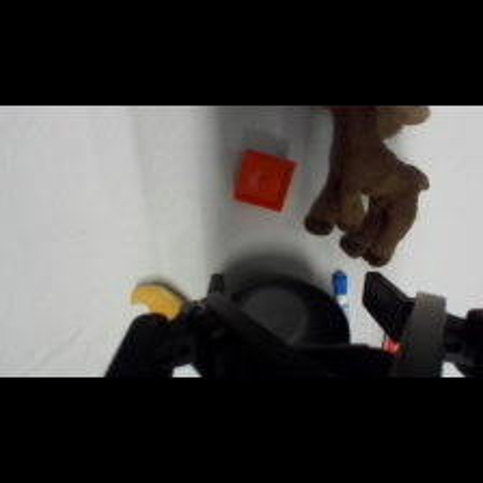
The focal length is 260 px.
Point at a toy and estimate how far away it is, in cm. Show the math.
Location: (264, 182)
Endpoints: (257, 206), (271, 156)
Span in pixels = √((271 − 257)² + (206 − 156)²) = 52 px
Physical span ≈ 5.5 cm
Depth = focal length × physical span / span in pixels = 260 × 5.5 / 52 = 27.5 cm
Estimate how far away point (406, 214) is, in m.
0.298
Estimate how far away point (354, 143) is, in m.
0.279
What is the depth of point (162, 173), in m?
0.329
